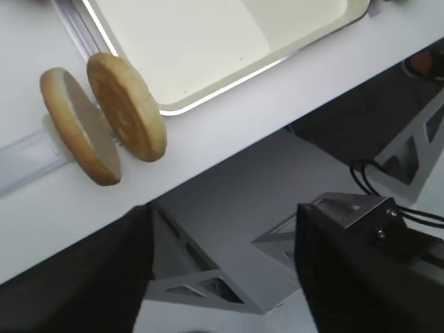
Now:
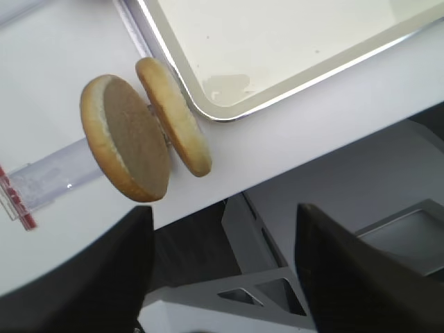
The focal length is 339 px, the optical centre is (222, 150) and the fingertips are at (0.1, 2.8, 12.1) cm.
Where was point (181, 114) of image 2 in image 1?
[145, 95]
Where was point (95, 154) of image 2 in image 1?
[61, 130]
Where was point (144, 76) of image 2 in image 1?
[104, 65]
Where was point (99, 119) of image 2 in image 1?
[64, 99]
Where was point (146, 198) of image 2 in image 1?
[107, 178]
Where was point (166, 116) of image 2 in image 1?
[129, 96]
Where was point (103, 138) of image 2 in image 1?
[70, 115]
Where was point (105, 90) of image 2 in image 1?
[64, 77]
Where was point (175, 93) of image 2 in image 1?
[138, 76]
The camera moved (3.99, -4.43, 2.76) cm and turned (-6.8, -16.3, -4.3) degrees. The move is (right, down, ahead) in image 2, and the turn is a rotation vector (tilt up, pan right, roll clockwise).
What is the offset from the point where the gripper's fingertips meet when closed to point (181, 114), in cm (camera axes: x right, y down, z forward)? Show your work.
Match in image 1: (145, 95)
Lens distortion: small
With the camera's turn undone = (145, 95) rotated by (6.8, 16.3, 4.3) degrees = (248, 52)
Shift in x = 248 - 181 = 67 px
Pixels from centre = 248 - 222 = 26 px
Depth = (focal length * move right - pixels from centre * move ahead) / shift = (339 * 3.99 - 26 * 2.76) / 67 = (1352.61 - 71.76) / 67 = 1280.85 / 67 = 19.1 cm
Right of the camera = (x - centre x) * depth / focal length = (181 - 222) * 19.1 / 339 = -2.3 cm
Down from the camera = (y - centre y) * depth / focal length = (114 - 150) * 19.1 / 339 = -2.0 cm
Offset = (right, down, depth) - fingertips = (-2.3, -2.0, 19.1) - (0.1, 2.8, 12.1) = (-2.4, -4.8, 7.0) cm
Between the fingers? no
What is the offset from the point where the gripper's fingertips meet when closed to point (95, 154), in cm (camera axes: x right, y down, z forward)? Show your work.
Match in image 1: (61, 130)
Lens distortion: small
With the camera's turn undone = (61, 130) rotated by (6.8, 16.3, 4.3) degrees = (169, 85)
Shift in x = 169 - 95 = 74 px
Pixels from centre = 169 - 222 = -53 px
Depth = (focal length * move right - pixels from centre * move ahead) / shift = (339 * 3.99 - (-53) * 2.76) / 74 = (1352.61 - (-146.28)) / 74 = 1498.89 / 74 = 20.3 cm
Right of the camera = (x - centre x) * depth / focal length = (95 - 222) * 20.3 / 339 = -7.6 cm
Down from the camera = (y - centre y) * depth / focal length = (154 - 150) * 20.3 / 339 = 0.2 cm
Offset = (right, down, depth) - fingertips = (-7.6, 0.2, 20.3) - (0.1, 2.8, 12.1) = (-7.7, -2.6, 8.2) cm
Between the fingers? no
